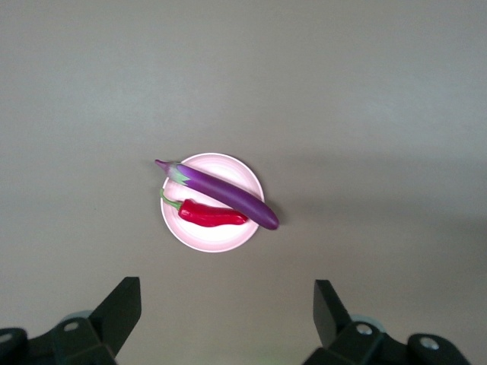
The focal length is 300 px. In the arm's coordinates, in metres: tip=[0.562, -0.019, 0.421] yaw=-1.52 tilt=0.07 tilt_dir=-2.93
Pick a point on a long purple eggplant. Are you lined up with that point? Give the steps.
Long purple eggplant: pixel (181, 174)
Going straight down, the gripper lands at: (238, 187)
Offset right in the image ≈ -0.099 m
Offset up in the image ≈ 0.027 m
Image right, in the arm's axes = (cos(yaw), sin(yaw)) = (cos(-1.52), sin(-1.52)) = (0.051, -0.999)
Image up, in the arm's axes = (-sin(yaw), cos(yaw)) = (0.999, 0.051)
Move = offset right × image right + offset up × image up = -0.099 × (0.051, -0.999) + 0.027 × (0.999, 0.051) = (0.022, 0.100) m
Goal = tip + move = (0.562, -0.019) + (0.022, 0.100) = (0.584, 0.081) m
Length of the move = √(0.022² + 0.100²) = 0.102 m
Lined up (within 0.02 m)? 0.102 ≥ 0.02, so no
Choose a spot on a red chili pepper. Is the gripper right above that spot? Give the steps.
Red chili pepper: pixel (202, 214)
Going straight down, the gripper lands at: (238, 187)
Offset right in the image ≈ -0.070 m
Offset up in the image ≈ -0.054 m
Image right, in the arm's axes = (cos(yaw), sin(yaw)) = (cos(-1.52), sin(-1.52)) = (0.051, -0.999)
Image up, in the arm's axes = (-sin(yaw), cos(yaw)) = (0.999, 0.051)
Move = offset right × image right + offset up × image up = -0.070 × (0.051, -0.999) + (-0.054) × (0.999, 0.051) = (-0.058, 0.067) m
Goal = tip + move = (0.562, -0.019) + (-0.058, 0.067) = (0.504, 0.048) m
Length of the move = √((-0.058)² + 0.067²) = 0.089 m
Lined up (within 0.02 m)? 0.089 ≥ 0.02, so no
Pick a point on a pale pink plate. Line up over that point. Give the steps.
Pale pink plate: pixel (221, 239)
Going straight down, the gripper lands at: (238, 187)
Offset right in the image ≈ -0.038 m
Offset up in the image ≈ -0.111 m
Image right, in the arm's axes = (cos(yaw), sin(yaw)) = (cos(-1.52), sin(-1.52)) = (0.051, -0.999)
Image up, in the arm's axes = (-sin(yaw), cos(yaw)) = (0.999, 0.051)
Move = offset right × image right + offset up × image up = -0.038 × (0.051, -0.999) + (-0.111) × (0.999, 0.051) = (-0.113, 0.032) m
Goal = tip + move = (0.562, -0.019) + (-0.113, 0.032) = (0.449, 0.013) m
Length of the move = √((-0.113)² + 0.032²) = 0.117 m
Lined up before moving (within 0.02 m)? 0.117 ≥ 0.02, so no
